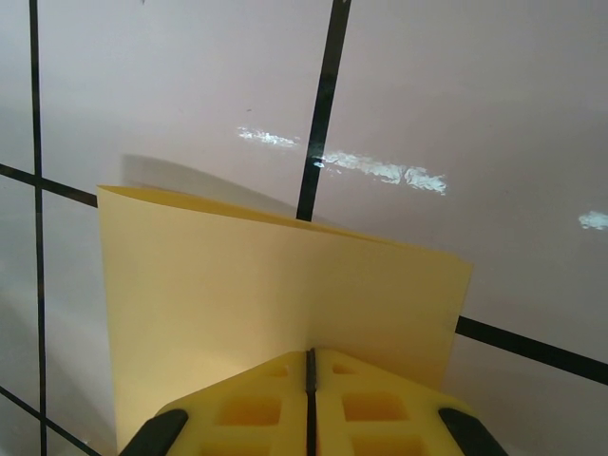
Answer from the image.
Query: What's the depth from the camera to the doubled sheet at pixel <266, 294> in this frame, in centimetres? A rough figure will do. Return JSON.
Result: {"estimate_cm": 9}
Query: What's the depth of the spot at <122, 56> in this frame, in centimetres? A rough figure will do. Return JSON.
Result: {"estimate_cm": 10}
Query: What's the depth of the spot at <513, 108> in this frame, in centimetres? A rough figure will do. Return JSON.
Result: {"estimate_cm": 7}
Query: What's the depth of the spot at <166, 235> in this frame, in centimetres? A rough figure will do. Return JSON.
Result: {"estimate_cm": 10}
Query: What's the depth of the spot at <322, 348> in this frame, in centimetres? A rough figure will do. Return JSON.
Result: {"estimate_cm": 9}
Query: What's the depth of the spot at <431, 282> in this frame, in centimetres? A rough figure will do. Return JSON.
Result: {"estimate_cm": 8}
